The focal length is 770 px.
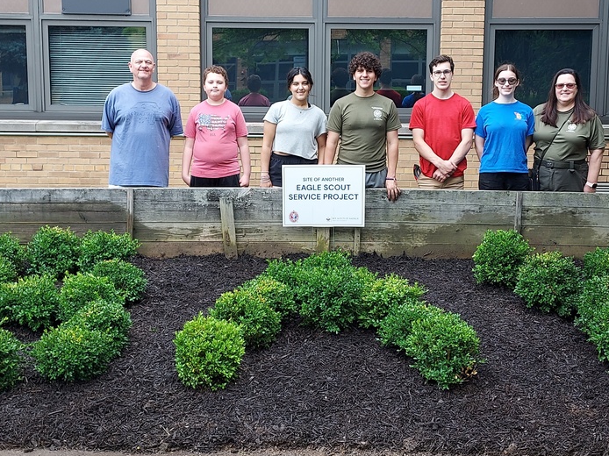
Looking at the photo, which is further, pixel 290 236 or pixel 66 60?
pixel 66 60

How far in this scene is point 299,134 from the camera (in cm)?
646

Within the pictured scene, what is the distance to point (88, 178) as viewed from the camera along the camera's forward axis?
901cm

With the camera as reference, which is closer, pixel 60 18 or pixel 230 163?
pixel 230 163

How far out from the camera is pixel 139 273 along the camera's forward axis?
18.7ft

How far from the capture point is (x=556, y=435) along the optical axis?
401cm

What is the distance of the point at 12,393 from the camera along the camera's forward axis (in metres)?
4.39

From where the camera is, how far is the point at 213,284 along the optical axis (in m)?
5.82

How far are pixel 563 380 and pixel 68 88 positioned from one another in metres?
6.83

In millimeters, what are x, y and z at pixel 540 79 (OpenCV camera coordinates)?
(2815, -1769, 9030)

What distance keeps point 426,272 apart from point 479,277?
1.53 ft

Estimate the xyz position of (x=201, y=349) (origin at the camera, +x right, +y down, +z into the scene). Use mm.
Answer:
(-576, 678, 4359)

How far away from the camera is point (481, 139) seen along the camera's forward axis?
255 inches

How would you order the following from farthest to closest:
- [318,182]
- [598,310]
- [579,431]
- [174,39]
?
[174,39] > [318,182] > [598,310] > [579,431]

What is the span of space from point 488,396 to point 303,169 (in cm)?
249

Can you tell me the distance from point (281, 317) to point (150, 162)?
2.20m

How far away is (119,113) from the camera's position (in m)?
6.41

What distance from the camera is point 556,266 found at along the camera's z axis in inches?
213

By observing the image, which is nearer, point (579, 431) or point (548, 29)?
point (579, 431)

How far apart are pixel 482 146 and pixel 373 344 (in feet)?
7.87

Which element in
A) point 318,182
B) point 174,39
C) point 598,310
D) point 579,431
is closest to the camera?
point 579,431

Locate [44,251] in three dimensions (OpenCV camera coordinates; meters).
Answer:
(-2.01, 0.18, 6.00)

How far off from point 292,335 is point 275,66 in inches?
190
